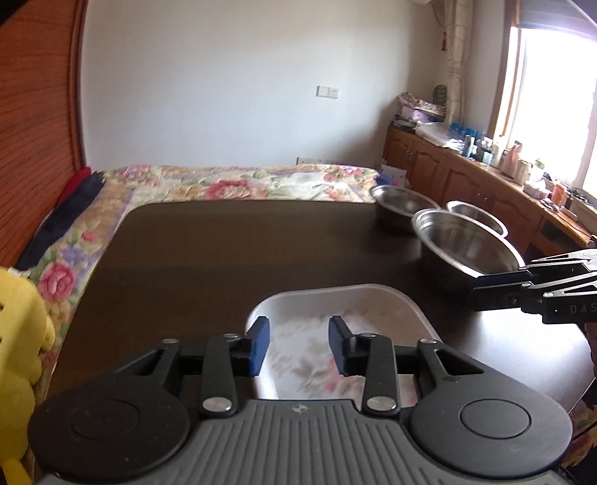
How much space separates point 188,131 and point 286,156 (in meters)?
0.814

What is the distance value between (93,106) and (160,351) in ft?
7.726

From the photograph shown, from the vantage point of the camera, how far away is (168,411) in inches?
2.05

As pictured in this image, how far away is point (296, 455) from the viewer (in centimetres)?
4.3

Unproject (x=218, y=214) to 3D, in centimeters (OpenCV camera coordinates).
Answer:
(-12.6, -6.4, 40.7)

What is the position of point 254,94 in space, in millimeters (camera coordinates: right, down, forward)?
(-346, -1199, 1782)

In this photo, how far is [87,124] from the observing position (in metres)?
1.485

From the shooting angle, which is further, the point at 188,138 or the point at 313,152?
the point at 313,152

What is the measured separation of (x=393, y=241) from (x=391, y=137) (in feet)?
6.925

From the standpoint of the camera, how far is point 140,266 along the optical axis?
288 mm

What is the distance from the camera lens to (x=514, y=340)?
0.264 m

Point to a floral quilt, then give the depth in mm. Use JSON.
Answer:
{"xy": [239, 185], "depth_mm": 1173}

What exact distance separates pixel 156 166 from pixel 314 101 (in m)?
1.325

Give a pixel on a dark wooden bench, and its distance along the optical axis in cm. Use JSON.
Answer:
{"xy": [209, 261], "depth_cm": 31.5}

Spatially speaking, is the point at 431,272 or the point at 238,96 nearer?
the point at 431,272

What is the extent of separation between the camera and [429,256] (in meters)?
0.314

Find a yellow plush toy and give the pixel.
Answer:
(19, 351)

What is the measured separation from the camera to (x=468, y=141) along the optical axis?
1.440 meters

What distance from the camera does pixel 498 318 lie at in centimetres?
29.7

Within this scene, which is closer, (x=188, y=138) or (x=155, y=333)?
(x=155, y=333)
